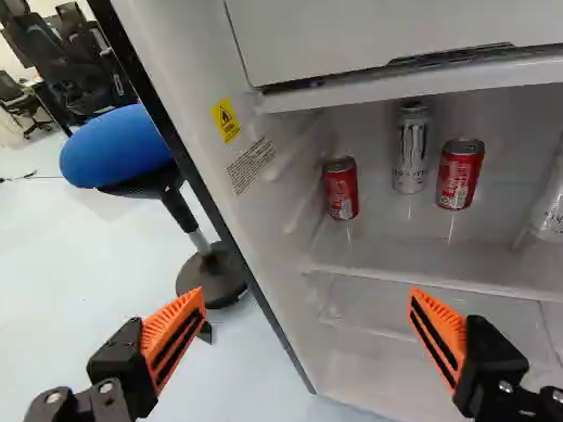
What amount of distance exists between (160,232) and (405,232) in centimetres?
123.0

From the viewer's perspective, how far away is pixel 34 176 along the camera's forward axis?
9.202 feet

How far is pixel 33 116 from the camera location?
4085 millimetres

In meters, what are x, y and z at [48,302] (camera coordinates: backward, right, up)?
(-1.181, -1.027, -0.405)

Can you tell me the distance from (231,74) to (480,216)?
533mm

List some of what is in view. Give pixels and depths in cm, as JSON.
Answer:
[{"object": "slim tall grey can", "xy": [411, 146], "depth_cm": 42.6}, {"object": "small red can", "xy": [342, 190], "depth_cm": 42.8}]

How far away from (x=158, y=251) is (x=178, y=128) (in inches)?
46.82

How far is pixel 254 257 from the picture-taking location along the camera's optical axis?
0.996 feet

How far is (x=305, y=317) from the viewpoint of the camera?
0.438 metres

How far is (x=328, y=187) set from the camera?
1.431ft

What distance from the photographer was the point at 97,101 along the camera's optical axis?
6.345 feet

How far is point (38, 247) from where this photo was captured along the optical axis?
1620mm

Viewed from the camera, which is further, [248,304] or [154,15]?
[248,304]

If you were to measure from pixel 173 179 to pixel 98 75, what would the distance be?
1.734 m

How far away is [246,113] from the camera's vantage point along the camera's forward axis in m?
0.276

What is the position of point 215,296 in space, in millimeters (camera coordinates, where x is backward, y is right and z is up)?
(-810, -206, -269)

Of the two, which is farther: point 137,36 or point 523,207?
point 523,207

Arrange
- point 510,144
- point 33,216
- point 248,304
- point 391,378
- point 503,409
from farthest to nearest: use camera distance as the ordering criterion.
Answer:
point 33,216 > point 248,304 > point 391,378 > point 510,144 > point 503,409
